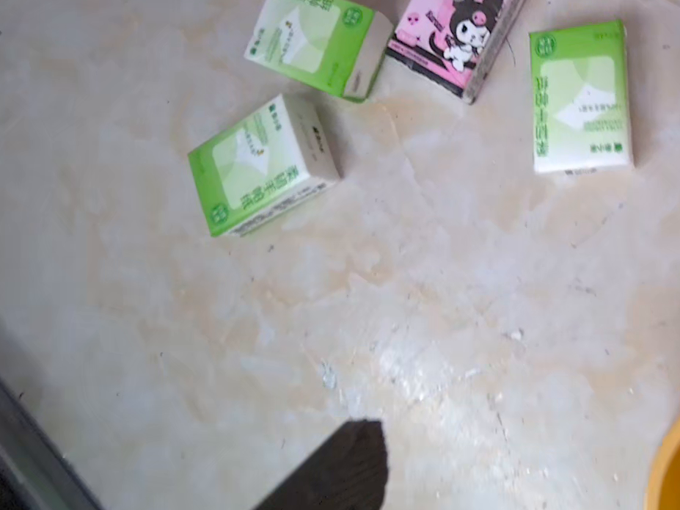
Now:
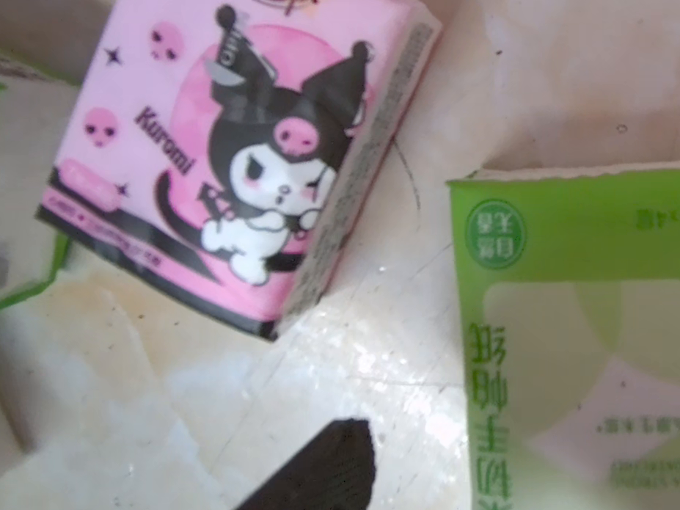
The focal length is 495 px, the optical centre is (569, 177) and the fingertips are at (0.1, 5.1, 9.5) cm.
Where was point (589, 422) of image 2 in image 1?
[576, 107]
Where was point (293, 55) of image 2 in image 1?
out of view
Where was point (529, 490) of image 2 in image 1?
[554, 134]
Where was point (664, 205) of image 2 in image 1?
[604, 31]
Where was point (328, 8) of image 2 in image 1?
out of view
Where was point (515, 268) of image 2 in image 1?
[551, 56]
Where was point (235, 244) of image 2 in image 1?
[454, 56]
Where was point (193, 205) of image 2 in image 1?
[442, 42]
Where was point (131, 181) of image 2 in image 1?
[421, 35]
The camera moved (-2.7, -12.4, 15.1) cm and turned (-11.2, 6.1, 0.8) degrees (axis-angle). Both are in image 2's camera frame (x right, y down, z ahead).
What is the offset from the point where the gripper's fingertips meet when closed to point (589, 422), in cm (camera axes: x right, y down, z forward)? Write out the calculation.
Match in image 1: (576, 107)
Lens distortion: small
Corrected for the turn = (576, 107) rotated by (11.2, -6.1, -0.8) degrees = (520, 4)
Parallax in y = 4 - 422 = -418 px
Pixels from centre = 4 - 177 = -173 px
Depth = (focal length * move down - pixels from centre * move ahead) / parallax = (495 * (-12.4) - (-173) * 15.1) / (-418) = (-6138 - (-2612.3)) / (-418) = -3525.7 / (-418) = 8.4 cm
Right of the camera: about 0.3 cm
Down from the camera: about 3.9 cm
Offset = (right, down, depth) - fingertips = (0.3, 3.9, 8.4) - (0.1, 5.1, 9.5) = (0.2, -1.2, -1.1) cm
Between the fingers? maybe
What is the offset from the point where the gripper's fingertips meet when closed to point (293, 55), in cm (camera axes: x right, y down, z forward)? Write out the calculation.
Match in image 1: out of view, so can't triangulate
Estimated depth: about 9.2 cm
Right of the camera: about -5.2 cm
Down from the camera: about -2.1 cm
Offset = (right, down, depth) - fingertips = (-5.2, -2.1, 9.2) - (0.1, 5.1, 9.5) = (-5.3, -7.2, -0.3) cm
Between the fingers? no
